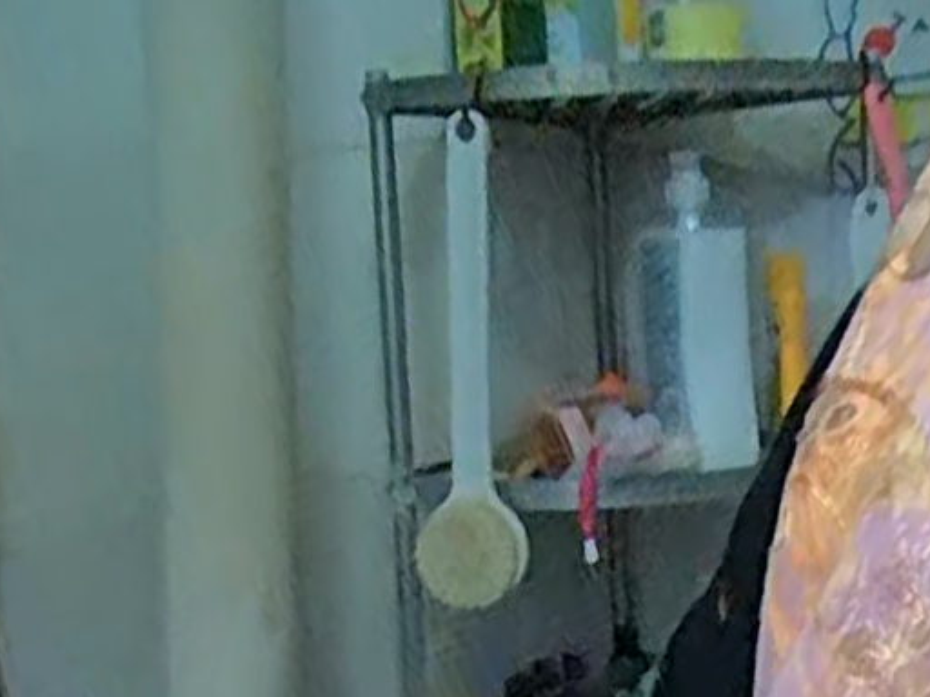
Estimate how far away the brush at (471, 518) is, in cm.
102.2
